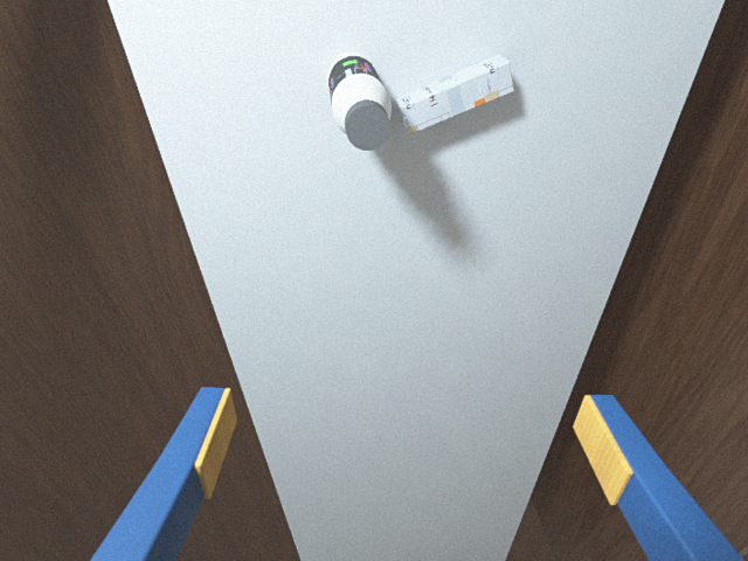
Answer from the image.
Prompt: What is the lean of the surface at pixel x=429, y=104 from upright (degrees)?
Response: 89 deg

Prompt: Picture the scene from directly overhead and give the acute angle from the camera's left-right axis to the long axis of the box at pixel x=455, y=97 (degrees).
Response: 21 deg

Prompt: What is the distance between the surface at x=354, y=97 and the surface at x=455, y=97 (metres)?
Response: 0.13 meters

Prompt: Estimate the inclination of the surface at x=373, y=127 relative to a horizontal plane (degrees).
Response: 0 deg

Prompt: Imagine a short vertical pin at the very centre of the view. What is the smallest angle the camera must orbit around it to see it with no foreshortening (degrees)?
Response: 52 deg

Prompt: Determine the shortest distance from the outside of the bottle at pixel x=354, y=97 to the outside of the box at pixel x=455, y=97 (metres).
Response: 0.02 meters

